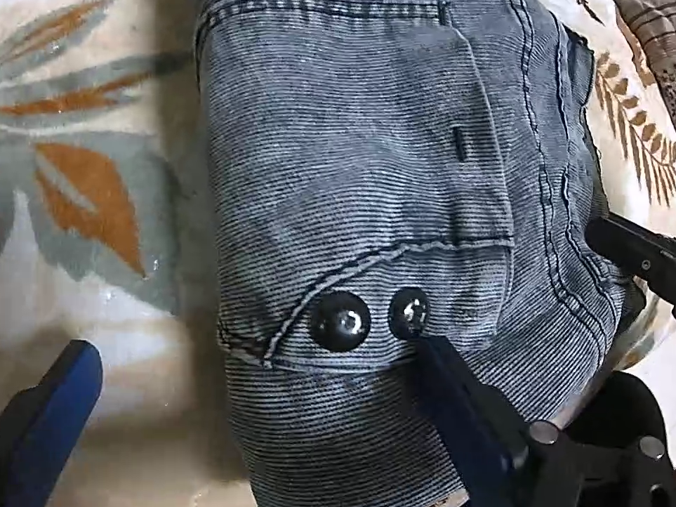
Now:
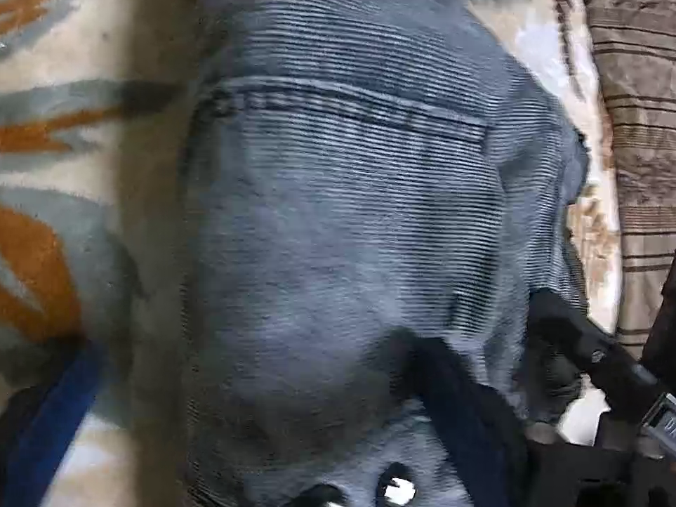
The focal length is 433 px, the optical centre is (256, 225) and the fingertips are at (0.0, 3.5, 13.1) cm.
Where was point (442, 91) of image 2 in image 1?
out of view
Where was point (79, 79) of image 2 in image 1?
[118, 58]
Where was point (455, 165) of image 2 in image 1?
[418, 34]
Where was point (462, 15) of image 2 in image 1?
out of view
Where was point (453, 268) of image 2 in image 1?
[442, 106]
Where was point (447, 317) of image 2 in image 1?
[452, 151]
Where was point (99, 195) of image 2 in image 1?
[142, 129]
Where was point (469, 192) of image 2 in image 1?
[438, 50]
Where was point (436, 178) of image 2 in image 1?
[403, 45]
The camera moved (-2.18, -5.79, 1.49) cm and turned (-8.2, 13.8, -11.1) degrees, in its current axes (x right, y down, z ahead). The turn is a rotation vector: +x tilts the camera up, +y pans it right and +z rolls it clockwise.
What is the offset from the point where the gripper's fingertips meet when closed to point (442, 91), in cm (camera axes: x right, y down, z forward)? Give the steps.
In image 1: out of view, so can't triangulate
Depth by eye ≈ 11.1 cm
Right of the camera ≈ 5.3 cm
Down from the camera ≈ -3.8 cm
Offset = (right, down, depth) − fingertips = (5.3, -3.8, 11.1) − (0.0, 3.5, 13.1) = (5.3, -7.3, -2.0) cm
Between the fingers? no
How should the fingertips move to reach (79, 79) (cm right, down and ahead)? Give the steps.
In image 1: (118, 58)
Lens distortion: too large to triangulate
Depth by eye ≈ 11.6 cm
Right of the camera ≈ -5.3 cm
Down from the camera ≈ -4.3 cm
Offset = (right, down, depth) − fingertips = (-5.3, -4.3, 11.6) − (0.0, 3.5, 13.1) = (-5.3, -7.8, -1.5) cm
Between the fingers? no
